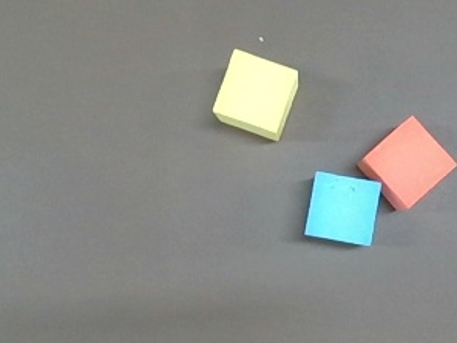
In image terms, the vertical direction the yellow block at (258, 90) must move to reach the light blue block at (343, 201) is down.
In this photo, the way the yellow block at (258, 90) must go, left or right, to reach the light blue block at (343, 201) is right.
